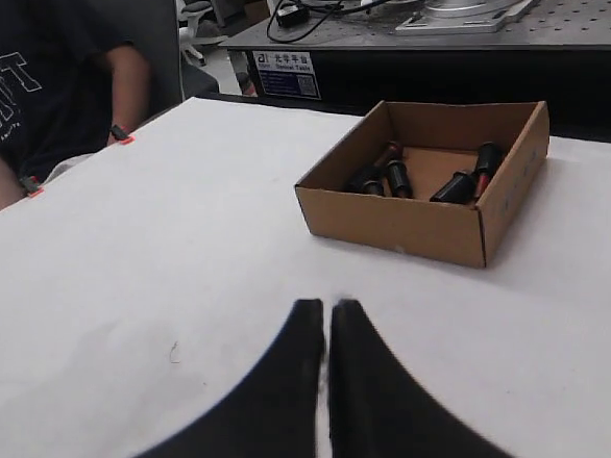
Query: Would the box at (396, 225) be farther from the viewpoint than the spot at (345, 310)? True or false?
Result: true
